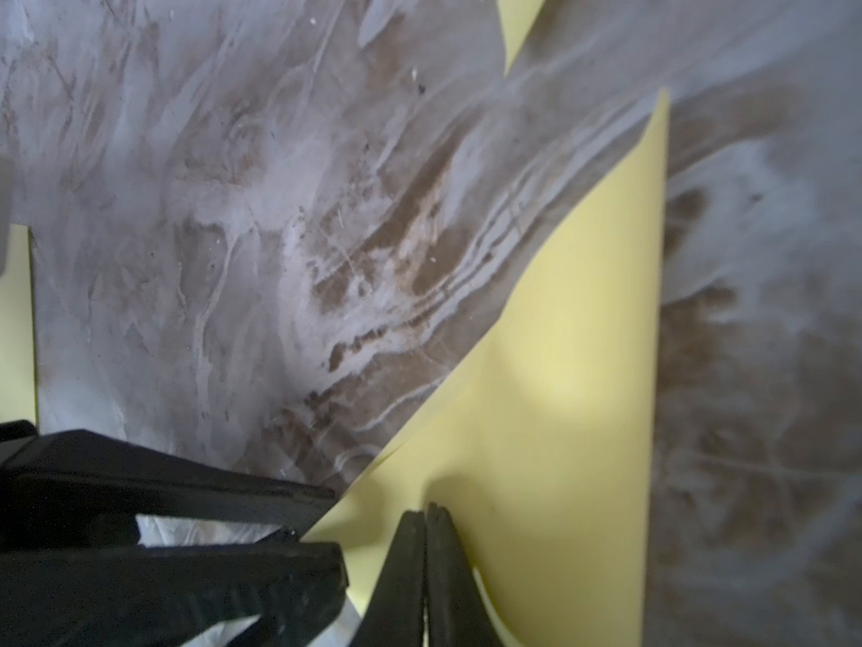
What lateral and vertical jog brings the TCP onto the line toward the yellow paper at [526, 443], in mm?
The offset is 22 mm right and 28 mm up.
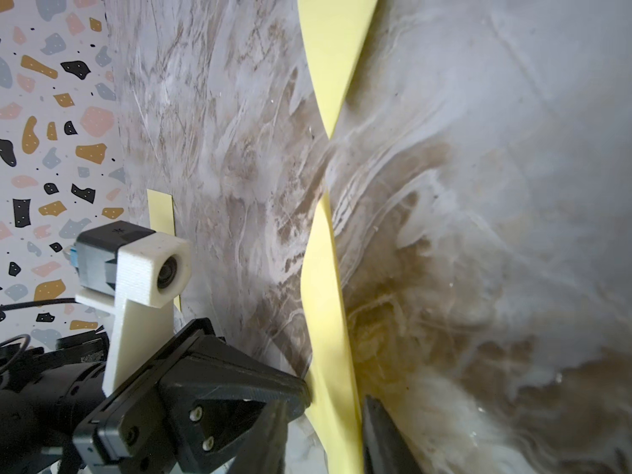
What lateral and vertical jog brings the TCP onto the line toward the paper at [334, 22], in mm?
The offset is 3 mm right and 112 mm up.
